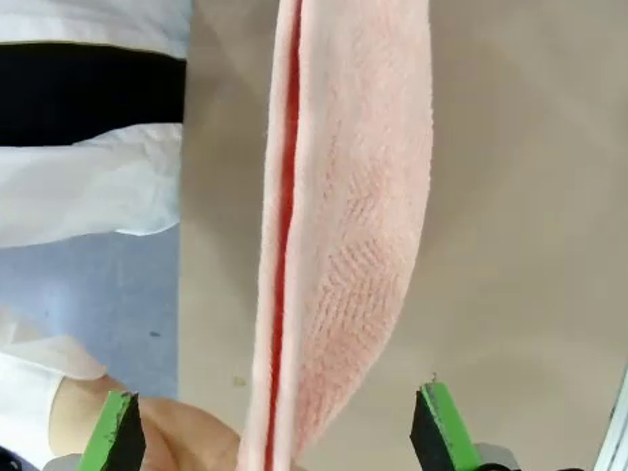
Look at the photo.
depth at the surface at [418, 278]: 22.2 inches
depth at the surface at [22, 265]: 78.7 inches
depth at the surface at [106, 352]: 74.0 inches
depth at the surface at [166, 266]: 67.9 inches
